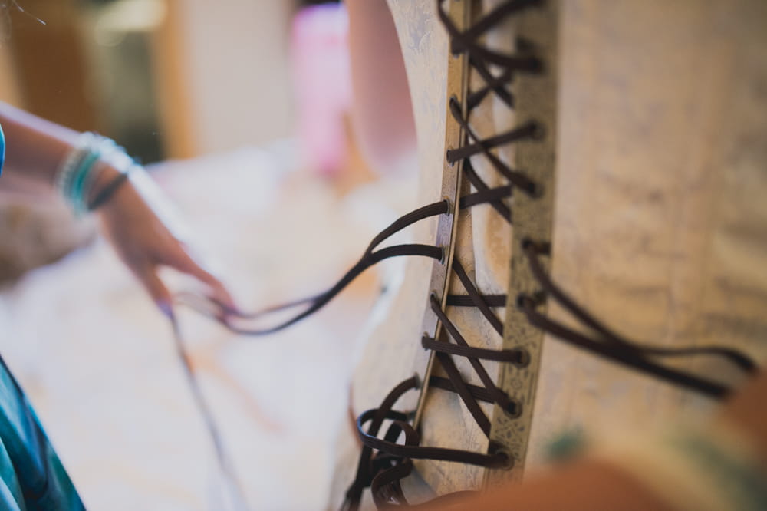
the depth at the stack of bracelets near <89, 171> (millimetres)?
544
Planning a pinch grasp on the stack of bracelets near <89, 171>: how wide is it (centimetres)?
6.5
